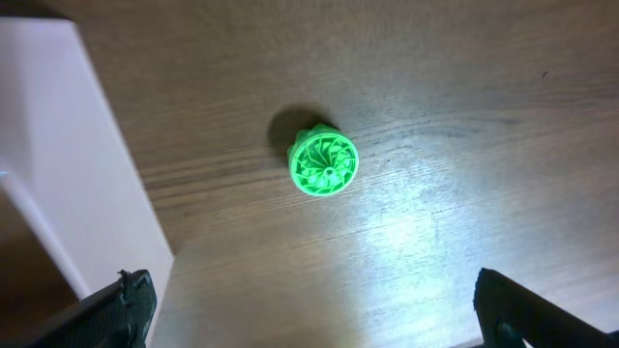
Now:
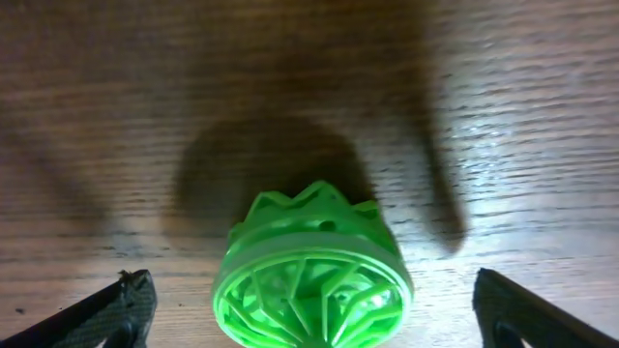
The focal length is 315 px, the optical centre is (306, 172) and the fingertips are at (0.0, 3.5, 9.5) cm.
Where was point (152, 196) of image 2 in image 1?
[257, 138]
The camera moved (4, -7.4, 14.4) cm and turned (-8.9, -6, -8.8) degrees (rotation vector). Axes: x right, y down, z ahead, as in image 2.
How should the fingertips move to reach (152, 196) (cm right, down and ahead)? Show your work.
Same point in image 1: (257, 138)
Lens distortion: small
With the camera's turn undone = (257, 138) rotated by (8.9, 6, 8.8) degrees = (299, 83)
Shift in x = 299 − 152 = 147 px
Pixels from centre = 299 − 306 = -7 px
Depth = (focal length × move right − pixels from centre × move ahead) / shift = (315 × 4 − (-7) × 14.4) / 147 = (1260 − (-100.8)) / 147 = 1360.8 / 147 = 9.3 cm
Right of the camera = (x − centre x) × depth / focal length = (152 − 306) × 9.3 / 315 = -4.5 cm
Down from the camera = (y − centre y) × depth / focal length = (196 − 172) × 9.3 / 315 = 0.7 cm
From the fingertips = (right, down, depth) − fingertips = (-4.5, 0.7, 9.3) − (0.0, 3.5, 9.5) = (-4.5, -2.8, -0.2) cm
Between the fingers? no
